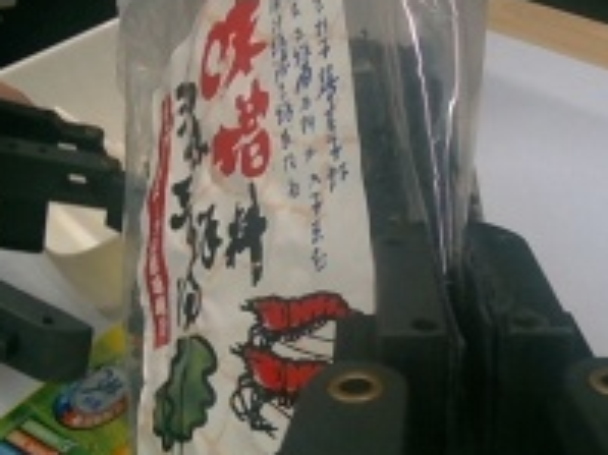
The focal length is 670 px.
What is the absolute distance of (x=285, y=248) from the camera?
0.405ft

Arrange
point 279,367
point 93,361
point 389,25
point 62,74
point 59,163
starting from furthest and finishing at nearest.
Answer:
point 62,74 → point 93,361 → point 59,163 → point 279,367 → point 389,25

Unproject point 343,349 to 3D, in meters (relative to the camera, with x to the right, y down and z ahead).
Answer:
(0.005, 0.015, 0.082)

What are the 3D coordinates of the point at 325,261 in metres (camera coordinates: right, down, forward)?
(0.004, 0.006, 0.111)

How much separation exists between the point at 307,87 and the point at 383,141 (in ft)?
0.082

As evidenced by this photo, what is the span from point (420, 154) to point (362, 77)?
0.020 meters

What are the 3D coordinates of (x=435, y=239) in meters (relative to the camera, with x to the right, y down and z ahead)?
(0.019, 0.002, 0.093)

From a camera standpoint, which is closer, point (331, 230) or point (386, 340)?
point (386, 340)

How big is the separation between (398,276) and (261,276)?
0.170 ft

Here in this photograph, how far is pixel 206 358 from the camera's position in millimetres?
157

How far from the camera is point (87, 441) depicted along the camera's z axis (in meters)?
0.290

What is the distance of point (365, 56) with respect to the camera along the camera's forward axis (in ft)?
0.353

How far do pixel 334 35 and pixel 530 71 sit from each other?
0.402 meters

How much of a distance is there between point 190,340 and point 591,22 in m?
0.509

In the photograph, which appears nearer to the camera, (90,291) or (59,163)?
(59,163)

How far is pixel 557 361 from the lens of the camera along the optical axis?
0.247 ft

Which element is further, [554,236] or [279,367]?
[554,236]

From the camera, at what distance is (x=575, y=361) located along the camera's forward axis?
0.247ft

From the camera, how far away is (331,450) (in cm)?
6.0

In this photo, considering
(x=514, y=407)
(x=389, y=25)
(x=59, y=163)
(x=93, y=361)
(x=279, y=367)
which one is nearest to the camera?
(x=514, y=407)

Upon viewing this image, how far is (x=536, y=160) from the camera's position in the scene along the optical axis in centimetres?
39.9

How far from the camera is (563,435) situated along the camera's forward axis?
0.220 feet
